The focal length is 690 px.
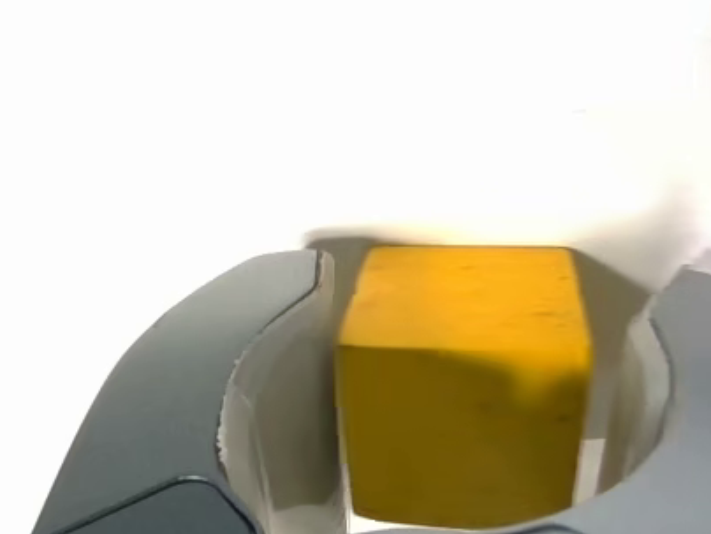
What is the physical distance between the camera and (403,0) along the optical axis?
12.1 cm

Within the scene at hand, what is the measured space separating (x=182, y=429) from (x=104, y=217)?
0.289ft

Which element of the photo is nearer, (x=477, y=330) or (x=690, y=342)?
(x=690, y=342)

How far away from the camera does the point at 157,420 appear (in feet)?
0.26

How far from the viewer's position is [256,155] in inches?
5.50

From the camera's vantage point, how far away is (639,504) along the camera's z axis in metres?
0.06

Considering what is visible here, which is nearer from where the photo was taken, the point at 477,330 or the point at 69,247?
the point at 477,330

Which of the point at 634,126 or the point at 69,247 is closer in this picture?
the point at 634,126

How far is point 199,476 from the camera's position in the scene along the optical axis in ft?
0.24

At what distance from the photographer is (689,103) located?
0.396 ft

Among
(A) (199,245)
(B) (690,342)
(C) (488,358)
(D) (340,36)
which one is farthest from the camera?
(A) (199,245)

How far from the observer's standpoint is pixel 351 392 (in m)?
0.11

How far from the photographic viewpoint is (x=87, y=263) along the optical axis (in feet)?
0.53

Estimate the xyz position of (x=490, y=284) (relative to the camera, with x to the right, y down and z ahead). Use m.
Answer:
(0.024, 0.003, 0.122)

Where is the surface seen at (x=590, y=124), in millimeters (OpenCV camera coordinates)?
(42, -25, 125)

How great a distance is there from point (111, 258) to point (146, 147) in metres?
0.03

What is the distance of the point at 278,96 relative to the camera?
0.436 ft

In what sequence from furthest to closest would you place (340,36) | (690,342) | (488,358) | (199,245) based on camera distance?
(199,245)
(340,36)
(488,358)
(690,342)

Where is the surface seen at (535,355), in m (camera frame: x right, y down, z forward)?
(0.027, 0.013, 0.104)

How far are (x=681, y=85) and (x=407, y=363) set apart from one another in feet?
0.22

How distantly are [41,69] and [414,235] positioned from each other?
0.08 metres

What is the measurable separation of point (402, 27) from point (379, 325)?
0.05m
